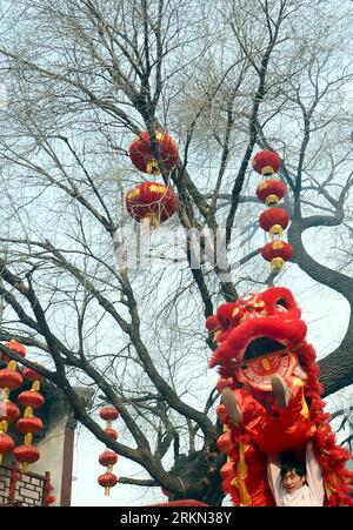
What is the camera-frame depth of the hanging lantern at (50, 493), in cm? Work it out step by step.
Edge pixels: (49, 481), (49, 506)
Actual size across the view ≈ 37.6 cm
Apparent size = 506 - 481 = 25 px
Focal length ≈ 720 px
Distance from the camera = focal length × actual size / apparent size = 720 × 37.6 / 25 = 1082.9 cm
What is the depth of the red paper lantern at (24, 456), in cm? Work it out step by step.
Edge pixels: (13, 454), (39, 454)
Actual size across the view ≈ 32.8 cm
Apparent size = 39 - 13 = 26 px
Distance from the camera = focal length × actual size / apparent size = 720 × 32.8 / 26 = 908.3 cm
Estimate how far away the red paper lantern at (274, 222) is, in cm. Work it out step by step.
Edge pixels: (258, 220), (289, 220)
Actual size across the view ≈ 29.7 cm
Apparent size = 289 - 258 = 31 px
Distance from the camera = focal length × actual size / apparent size = 720 × 29.7 / 31 = 689.8 cm
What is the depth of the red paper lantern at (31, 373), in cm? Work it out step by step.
Edge pixels: (22, 372), (41, 377)
Actual size across the view ≈ 25.4 cm
Apparent size = √((41 - 22)² + (377 - 372)²) = 20 px
Distance from the camera = focal length × actual size / apparent size = 720 × 25.4 / 20 = 914.4 cm
